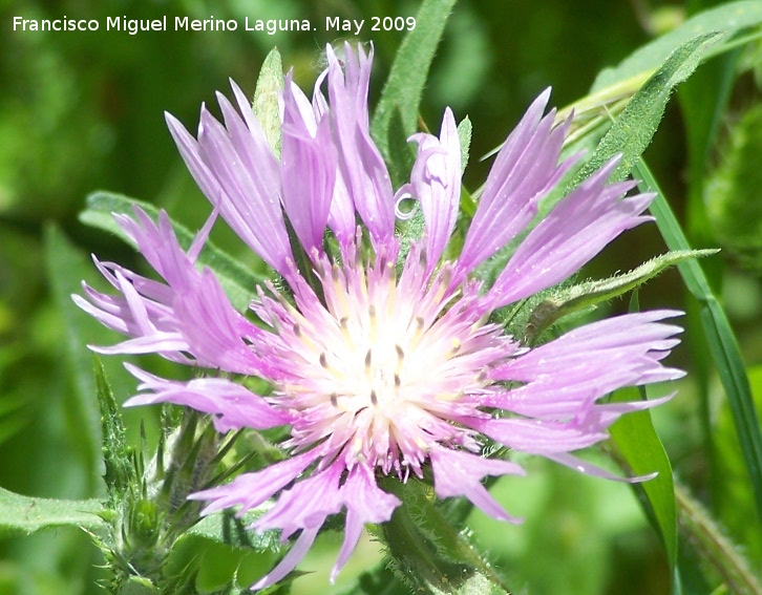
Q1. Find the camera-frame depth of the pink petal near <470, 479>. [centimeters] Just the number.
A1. 10.5

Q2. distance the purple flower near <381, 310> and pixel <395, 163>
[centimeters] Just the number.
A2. 1.6

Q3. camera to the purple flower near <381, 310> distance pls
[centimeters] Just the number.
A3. 12.4

